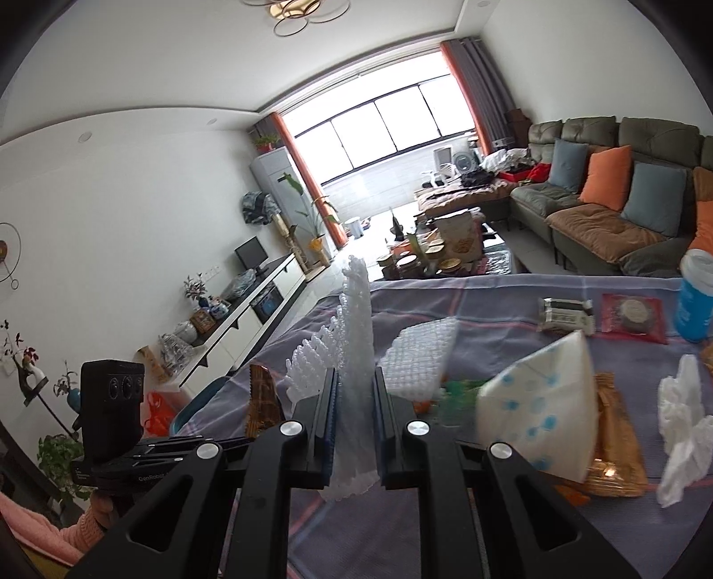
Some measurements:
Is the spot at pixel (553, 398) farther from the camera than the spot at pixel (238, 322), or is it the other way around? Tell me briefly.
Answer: The spot at pixel (238, 322), I'd say.
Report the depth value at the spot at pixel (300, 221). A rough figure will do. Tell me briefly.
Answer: 3.4 m or so.
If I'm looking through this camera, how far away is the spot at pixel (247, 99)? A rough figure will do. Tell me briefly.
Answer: Close to 2.4 m.
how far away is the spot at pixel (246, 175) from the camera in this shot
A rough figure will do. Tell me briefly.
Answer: It's roughly 3.1 m from the lens.
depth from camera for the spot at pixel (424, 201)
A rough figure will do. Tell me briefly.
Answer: It's about 2.5 m away.
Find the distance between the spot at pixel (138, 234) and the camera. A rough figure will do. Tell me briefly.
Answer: Estimated at 1.7 m.
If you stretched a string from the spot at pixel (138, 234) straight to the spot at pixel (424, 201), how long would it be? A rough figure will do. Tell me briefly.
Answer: I'd say 2.6 m.
